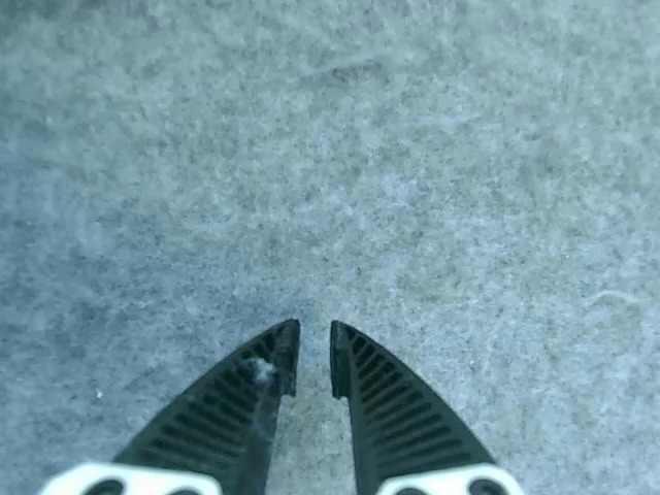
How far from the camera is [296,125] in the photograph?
16.5 cm

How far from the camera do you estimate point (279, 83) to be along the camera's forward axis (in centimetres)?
16.6

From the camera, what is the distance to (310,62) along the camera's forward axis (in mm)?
169
